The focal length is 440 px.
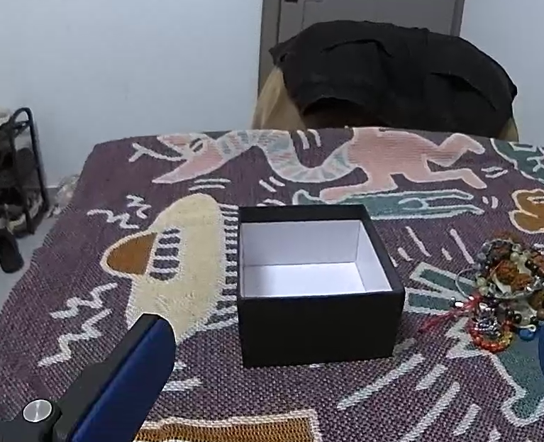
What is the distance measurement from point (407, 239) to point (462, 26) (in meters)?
1.69

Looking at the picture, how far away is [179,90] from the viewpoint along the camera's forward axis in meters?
1.75

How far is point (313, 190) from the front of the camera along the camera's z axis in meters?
0.51

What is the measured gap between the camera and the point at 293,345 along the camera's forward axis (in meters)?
0.27

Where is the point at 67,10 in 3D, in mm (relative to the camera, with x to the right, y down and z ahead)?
(-884, -822, 1510)

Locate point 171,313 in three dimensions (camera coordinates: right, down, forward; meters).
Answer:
(-0.079, 0.071, 0.327)

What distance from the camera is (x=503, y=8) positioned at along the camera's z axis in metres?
1.36

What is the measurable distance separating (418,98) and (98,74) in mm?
1406

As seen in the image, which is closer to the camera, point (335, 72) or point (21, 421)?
point (21, 421)

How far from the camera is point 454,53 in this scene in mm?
770

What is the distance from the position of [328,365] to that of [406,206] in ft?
0.83

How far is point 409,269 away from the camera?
0.38 meters

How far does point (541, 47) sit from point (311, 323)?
1425mm

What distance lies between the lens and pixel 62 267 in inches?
13.91

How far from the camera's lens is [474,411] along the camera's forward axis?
0.788 feet

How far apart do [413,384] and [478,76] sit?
69.2cm

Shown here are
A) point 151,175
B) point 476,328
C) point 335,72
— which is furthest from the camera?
point 335,72

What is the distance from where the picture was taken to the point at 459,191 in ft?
1.68

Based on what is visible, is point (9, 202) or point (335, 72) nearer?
point (335, 72)

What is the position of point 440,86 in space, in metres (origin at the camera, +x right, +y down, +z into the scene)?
(0.312, -0.254, 0.751)

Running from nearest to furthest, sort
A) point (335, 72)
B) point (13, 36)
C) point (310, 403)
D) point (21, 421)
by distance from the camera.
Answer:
1. point (21, 421)
2. point (310, 403)
3. point (335, 72)
4. point (13, 36)

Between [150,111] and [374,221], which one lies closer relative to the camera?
[374,221]

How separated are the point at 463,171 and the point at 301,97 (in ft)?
1.03
